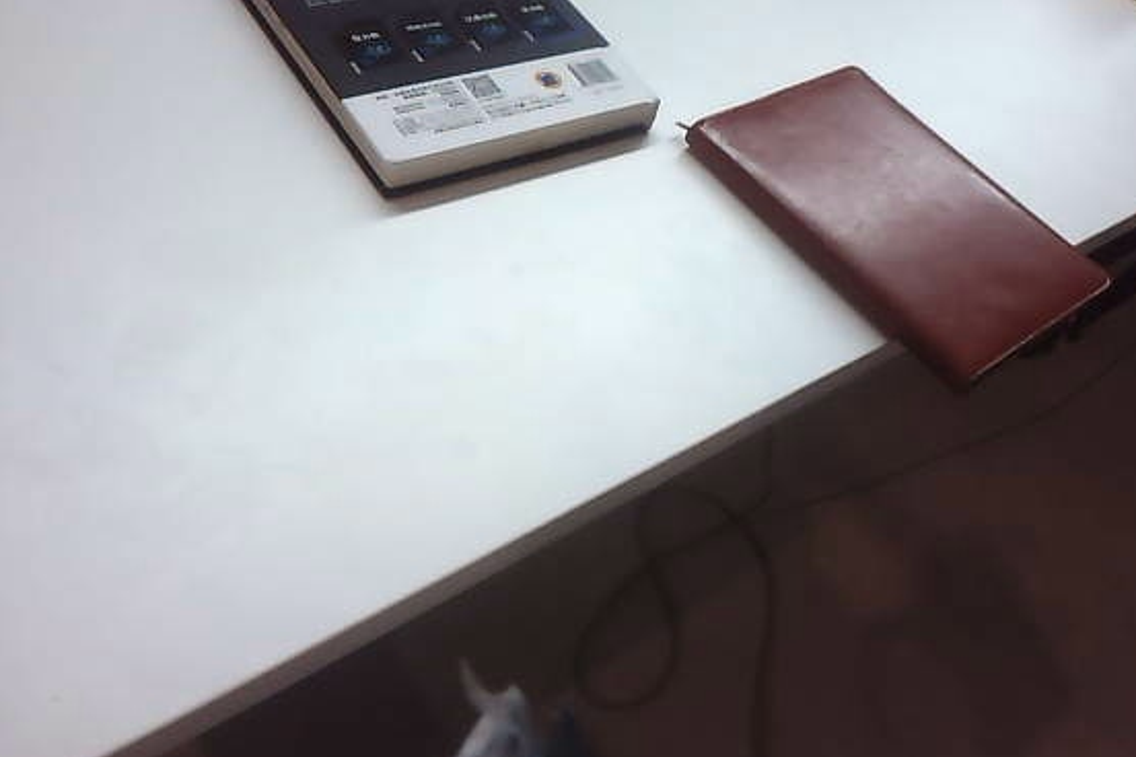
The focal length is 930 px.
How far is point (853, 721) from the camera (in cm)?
117.2
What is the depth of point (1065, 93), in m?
0.72
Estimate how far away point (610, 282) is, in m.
0.48
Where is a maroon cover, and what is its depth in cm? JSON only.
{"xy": [951, 268], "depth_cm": 51.9}
